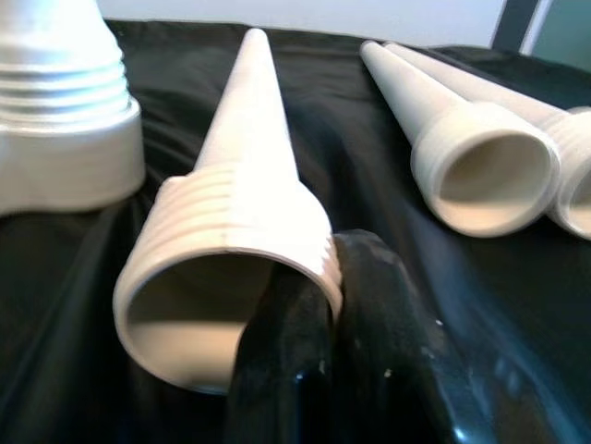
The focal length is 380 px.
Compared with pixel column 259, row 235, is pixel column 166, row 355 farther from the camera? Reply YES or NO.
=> YES.
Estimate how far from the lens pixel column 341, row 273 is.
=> Roughly 7.2 cm.
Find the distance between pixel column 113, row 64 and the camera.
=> 14.7 cm, roughly.
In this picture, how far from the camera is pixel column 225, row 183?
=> It's roughly 7.7 cm from the lens.
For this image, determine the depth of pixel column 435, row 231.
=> 16.7 cm or so.
